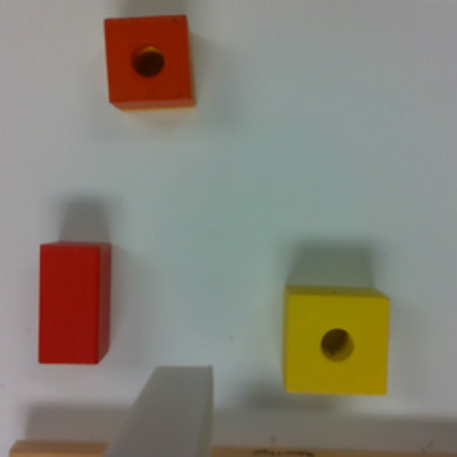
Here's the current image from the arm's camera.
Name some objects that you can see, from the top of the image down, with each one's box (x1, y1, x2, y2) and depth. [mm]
- orange cube: [105, 15, 196, 110]; 287 mm
- red rectangular block: [38, 242, 110, 364]; 276 mm
- yellow cube: [284, 286, 390, 394]; 288 mm

